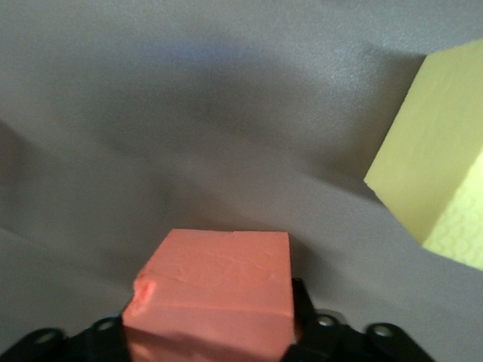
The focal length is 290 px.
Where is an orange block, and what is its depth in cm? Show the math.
Pixel: (212, 301)
Edges: (134, 295), (291, 295)
Apparent size = 291 - 134 = 157 px
Actual size ≈ 5.6 cm
Distance = focal length × actual size / apparent size = 290 × 5.6 / 157 = 10.3 cm
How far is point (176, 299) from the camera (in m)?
0.101
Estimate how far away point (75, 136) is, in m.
0.152
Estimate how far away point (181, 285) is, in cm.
10.7
